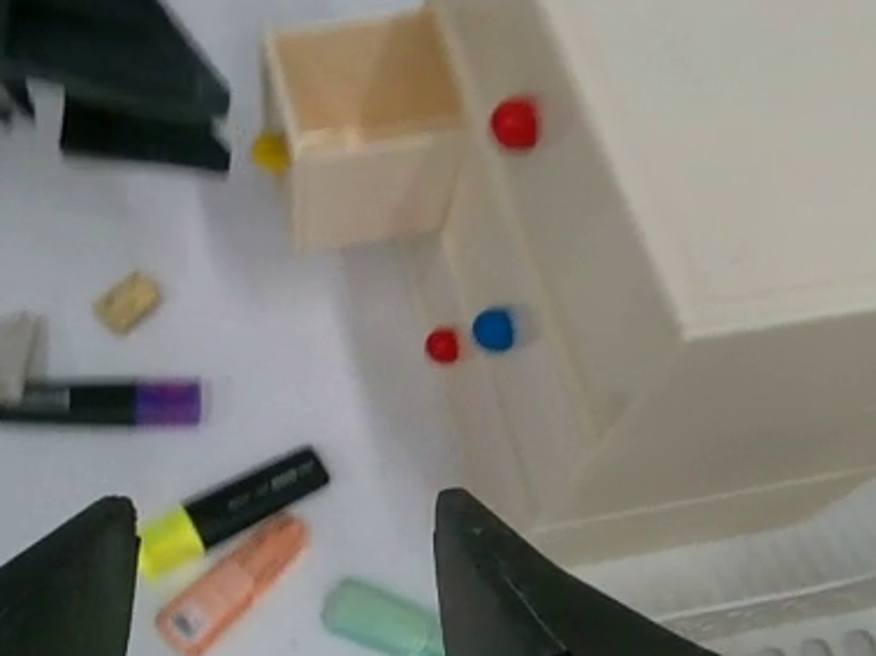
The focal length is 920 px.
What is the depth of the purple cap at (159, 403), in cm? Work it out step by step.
Real span: about 3.2 cm
Endpoints: (137, 403), (200, 403)
Apparent span = 200 - 137 = 63 px
Distance = focal length * real span / apparent span = 920 * 3.2 / 63 = 46.7 cm
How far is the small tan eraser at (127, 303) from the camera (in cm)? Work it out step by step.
Real span: about 3.7 cm
Endpoints: (103, 324), (155, 281)
Apparent span = sqrt((155 - 103)^2 + (324 - 281)^2) = 67 px
Distance = focal length * real span / apparent span = 920 * 3.7 / 67 = 50.8 cm
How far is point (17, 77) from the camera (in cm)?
31.5
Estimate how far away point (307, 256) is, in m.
0.53
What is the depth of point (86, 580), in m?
0.12
